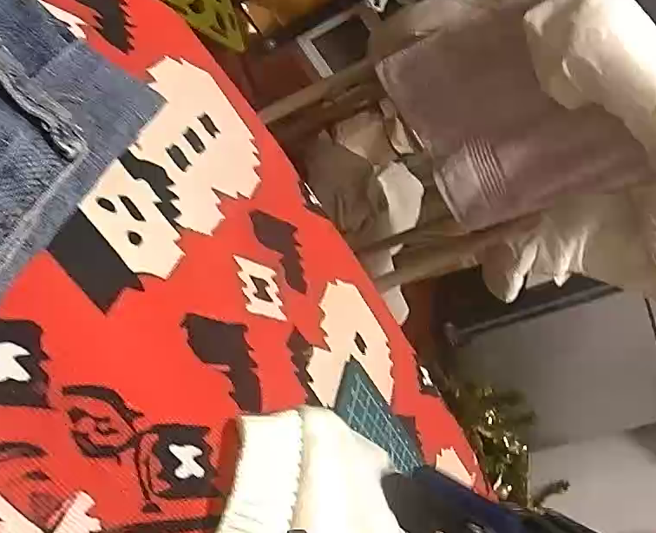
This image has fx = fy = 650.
Tell me the distance between the camera and the spot at (152, 150). Reply in plain English. Along the camera's viewing axis, the spot at (152, 150) is 0.23m out.
Distance between the spot at (15, 508) and the spot at (566, 241) please
Reply in plain English. The vector from the spot at (15, 508) to the spot at (566, 241) has a length of 0.95m.
What's the as-the-crow-flies distance from the spot at (152, 150) to the spot at (338, 27)? Reply in plain English. Measured point to point, the spot at (152, 150) and the spot at (338, 27) are 1.53m apart.
What depth would a depth sensor at the camera report for the spot at (566, 241)? Reply in plain English. From where the picture was taken, the spot at (566, 241) is about 0.96m away.
What is the direct line distance between the spot at (400, 191) and the spot at (441, 372)? Reply in plain English. Measured in 3D, the distance from the spot at (400, 191) to the spot at (441, 372) is 0.48m.
